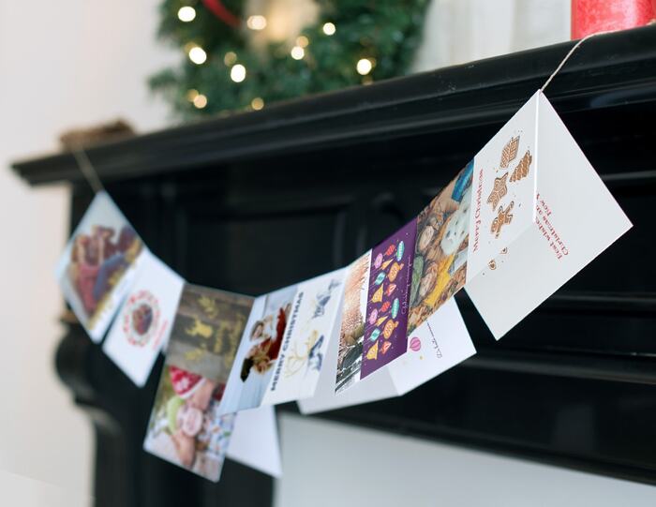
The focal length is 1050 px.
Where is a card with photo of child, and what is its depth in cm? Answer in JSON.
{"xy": [198, 381], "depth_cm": 121.2}
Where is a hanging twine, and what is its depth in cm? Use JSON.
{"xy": [568, 57], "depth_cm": 86.0}
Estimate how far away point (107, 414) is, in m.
1.411
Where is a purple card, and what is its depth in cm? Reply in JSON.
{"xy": [388, 299], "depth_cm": 95.1}
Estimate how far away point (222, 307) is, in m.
1.182
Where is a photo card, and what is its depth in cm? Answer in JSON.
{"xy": [98, 264], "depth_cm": 134.6}
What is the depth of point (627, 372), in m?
0.985
